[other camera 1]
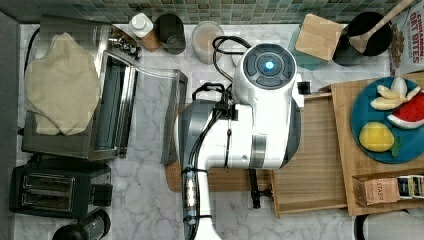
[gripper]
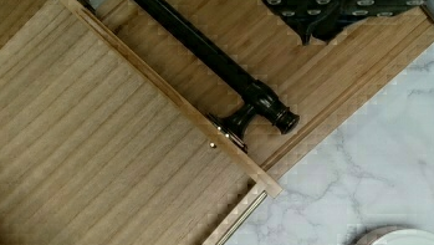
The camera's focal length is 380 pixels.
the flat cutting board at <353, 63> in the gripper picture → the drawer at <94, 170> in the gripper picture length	31.9 cm.
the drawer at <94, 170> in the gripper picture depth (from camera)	45.1 cm.
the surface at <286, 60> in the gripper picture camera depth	43.4 cm.
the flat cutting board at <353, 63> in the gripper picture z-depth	42.2 cm.
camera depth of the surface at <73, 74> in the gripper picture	46.4 cm.
